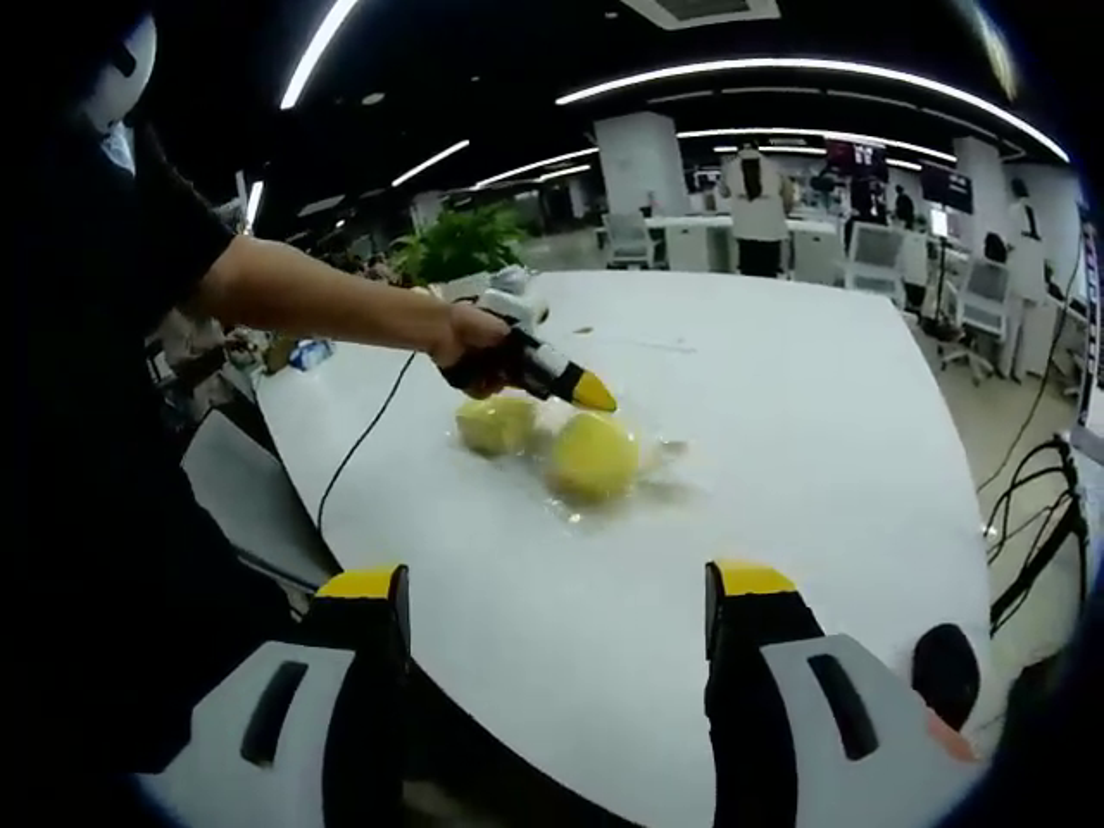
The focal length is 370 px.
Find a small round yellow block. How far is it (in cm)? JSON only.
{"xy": [495, 423], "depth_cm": 41.8}
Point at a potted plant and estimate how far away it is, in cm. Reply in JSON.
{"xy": [470, 242], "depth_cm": 88.9}
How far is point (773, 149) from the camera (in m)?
3.896
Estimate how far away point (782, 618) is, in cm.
6.4
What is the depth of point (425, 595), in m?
0.271
